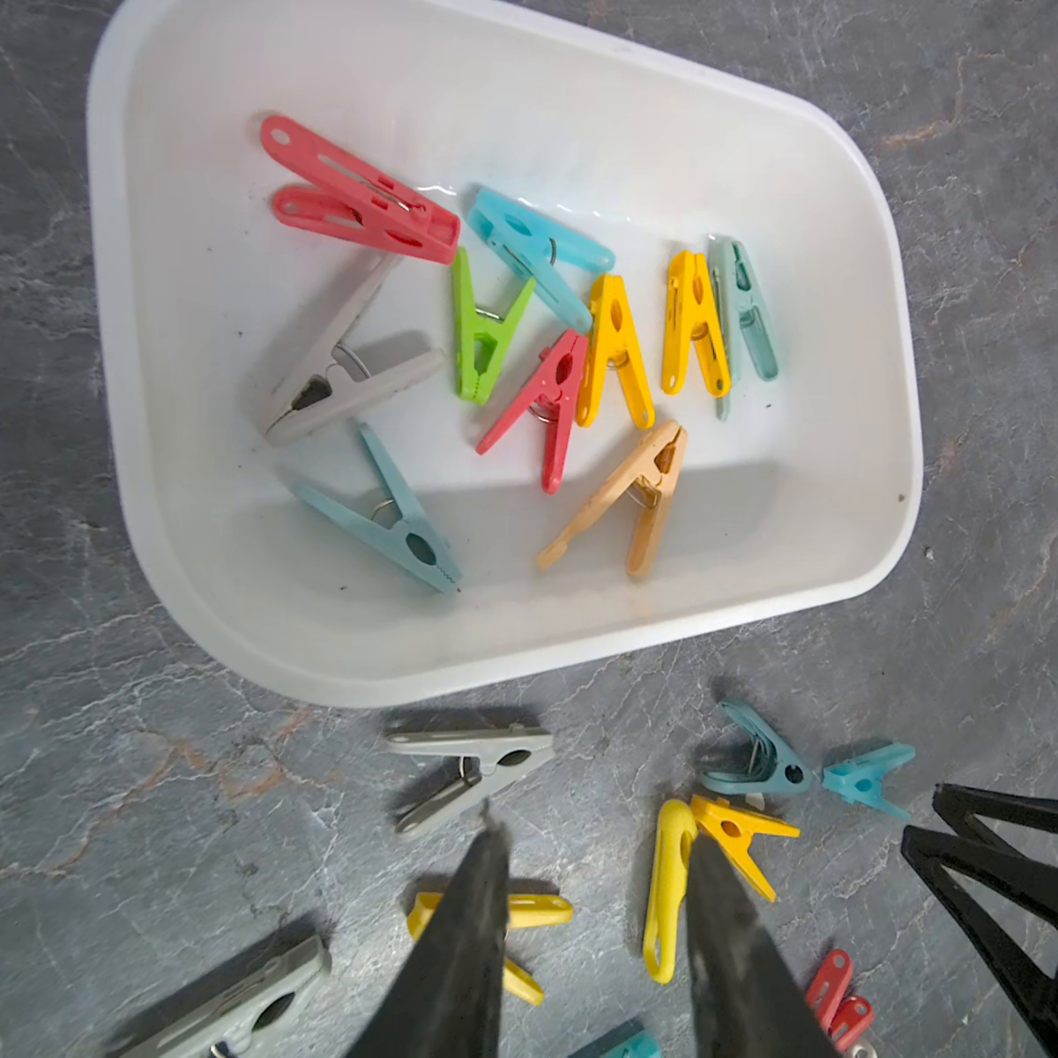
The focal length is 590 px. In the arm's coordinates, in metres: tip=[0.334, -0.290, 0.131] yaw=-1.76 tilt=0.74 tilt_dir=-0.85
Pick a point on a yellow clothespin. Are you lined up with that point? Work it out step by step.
Yellow clothespin: at (666, 897)
Where the gripper would land, going straight down: (590, 857)
Gap right in the picture ~ -0.001 m
Gap up in the picture ~ 0.003 m
Picture right, in the arm's axes = (cos(yaw), sin(yaw)) = (cos(-1.76), sin(-1.76)) = (-0.188, -0.982)
Picture up, in the arm's axes = (-sin(yaw), cos(yaw)) = (0.982, -0.188)
Move = gap right * picture right + gap up * picture up = -0.001 * (-0.188, -0.982) + 0.003 * (0.982, -0.188) = (0.003, 0.000) m
Goal = tip + move = (0.334, -0.290) + (0.003, 0.000) = (0.337, -0.290) m
Distance to move = sqrt(0.003**2 + 0.000**2) = 0.003 m
Lined up (within 0.02 m)? 0.003 < 0.02, so yes
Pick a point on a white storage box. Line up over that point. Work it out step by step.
White storage box: at (123, 384)
Where the gripper would land, going straight down: (590, 857)
Gap right in the picture ~ -0.073 m
Gap up in the picture ~ 0.077 m
Picture right, in the arm's axes = (cos(yaw), sin(yaw)) = (cos(-1.76), sin(-1.76)) = (-0.188, -0.982)
Picture up, in the arm's axes = (-sin(yaw), cos(yaw)) = (0.982, -0.188)
Move = gap right * picture right + gap up * picture up = -0.073 * (-0.188, -0.982) + 0.077 * (0.982, -0.188) = (0.089, 0.057) m
Goal = tip + move = (0.334, -0.290) + (0.089, 0.057) = (0.423, -0.233) m
Distance to move = sqrt(0.089**2 + 0.057**2) = 0.106 m
Lined up before moving (within 0.02 m)? 0.106 >= 0.02, so no
